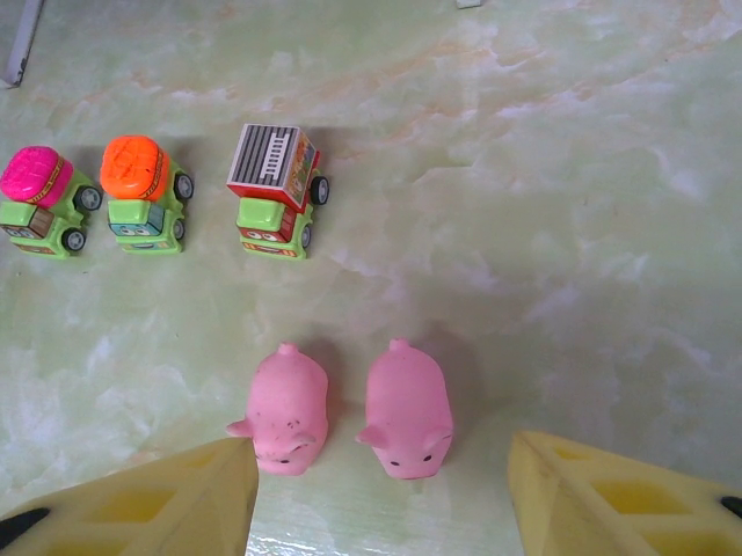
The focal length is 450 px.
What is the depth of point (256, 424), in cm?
16.5
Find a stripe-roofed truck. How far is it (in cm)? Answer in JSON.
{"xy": [276, 182], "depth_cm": 17.7}
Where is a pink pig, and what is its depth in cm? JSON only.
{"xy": [284, 422], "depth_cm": 16.3}
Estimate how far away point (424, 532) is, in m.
0.167
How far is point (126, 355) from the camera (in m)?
0.214
